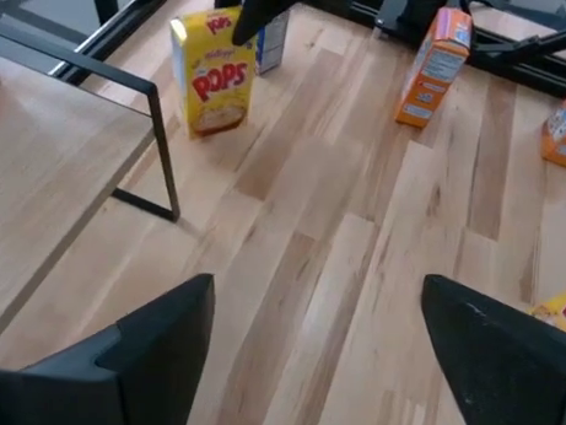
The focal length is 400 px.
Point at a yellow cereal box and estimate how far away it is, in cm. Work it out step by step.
Location: (213, 63)
Edge pixels: (177, 79), (254, 64)
Apparent size = √((254 - 177)² + (79 - 64)²) = 78 px
Real size ≈ 7.9 cm
Distance = focal length × real size / apparent size = 400 × 7.9 / 78 = 40.5 cm
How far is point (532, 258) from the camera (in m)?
0.458
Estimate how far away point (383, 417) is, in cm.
35.3
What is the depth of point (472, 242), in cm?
45.8
